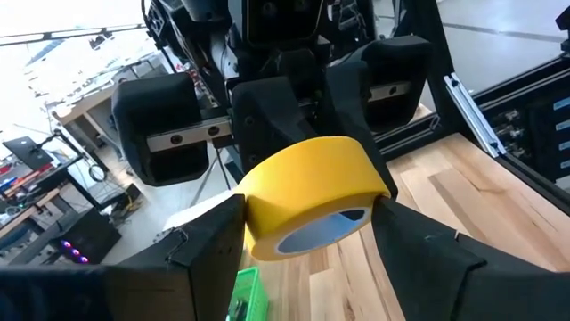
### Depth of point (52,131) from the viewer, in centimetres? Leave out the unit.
341.0

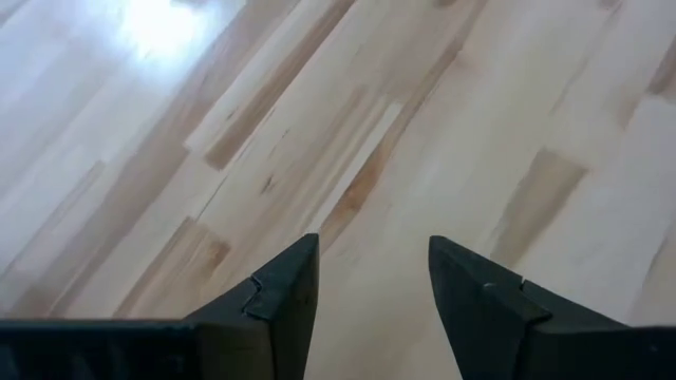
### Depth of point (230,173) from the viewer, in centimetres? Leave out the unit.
25.8

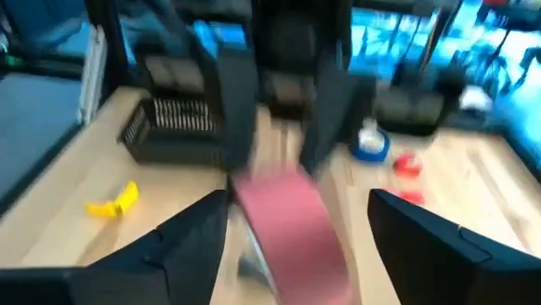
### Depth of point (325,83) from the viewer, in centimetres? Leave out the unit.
14.8

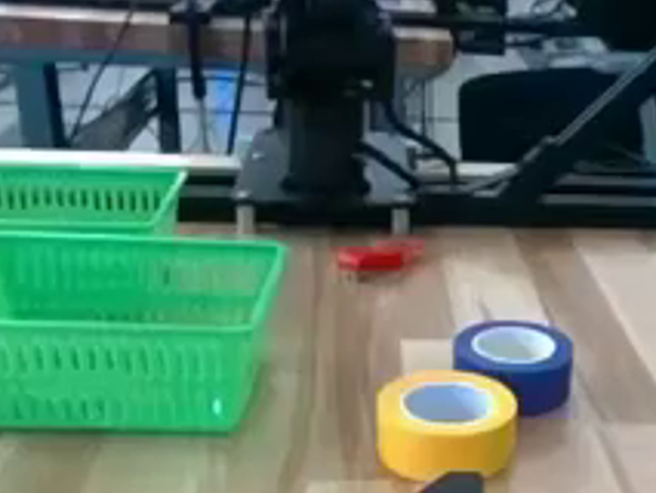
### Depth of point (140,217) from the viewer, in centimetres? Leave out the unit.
66.4

